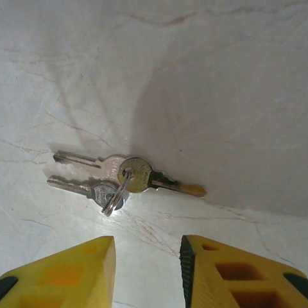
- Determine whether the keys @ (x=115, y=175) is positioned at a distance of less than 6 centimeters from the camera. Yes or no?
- no
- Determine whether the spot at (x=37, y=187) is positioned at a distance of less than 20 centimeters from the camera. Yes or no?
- yes
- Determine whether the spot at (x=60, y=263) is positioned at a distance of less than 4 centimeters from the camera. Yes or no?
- no
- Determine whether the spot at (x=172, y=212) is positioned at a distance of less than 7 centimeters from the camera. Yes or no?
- no
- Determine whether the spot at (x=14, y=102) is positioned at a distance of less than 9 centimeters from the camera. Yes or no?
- no
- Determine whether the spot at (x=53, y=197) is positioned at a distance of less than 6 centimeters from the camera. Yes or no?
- no
